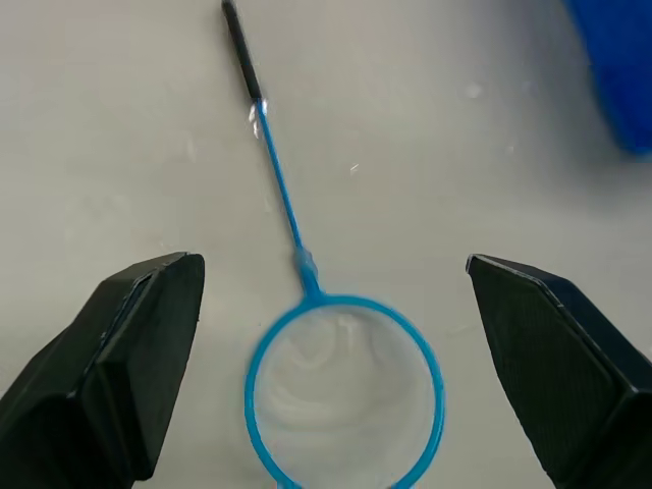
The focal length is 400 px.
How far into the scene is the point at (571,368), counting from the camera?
Looks like 6.4 centimetres.
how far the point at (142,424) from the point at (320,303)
Around 8.7 centimetres, point to point.
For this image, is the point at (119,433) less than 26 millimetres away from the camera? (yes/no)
no
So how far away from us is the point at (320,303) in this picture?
Its depth is about 14.7 centimetres.
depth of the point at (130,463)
About 6.5 centimetres from the camera.
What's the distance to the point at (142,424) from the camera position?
Roughly 6.5 centimetres from the viewpoint.
